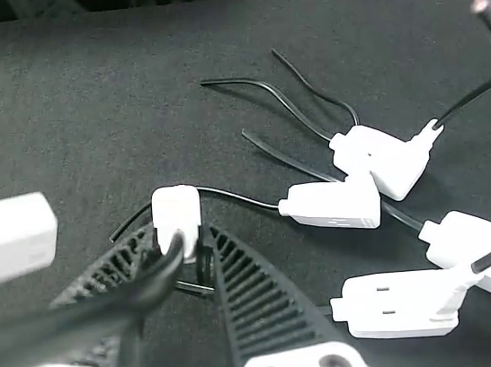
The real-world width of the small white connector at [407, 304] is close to 3.1 centimetres.
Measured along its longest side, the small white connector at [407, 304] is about 6.2 centimetres.
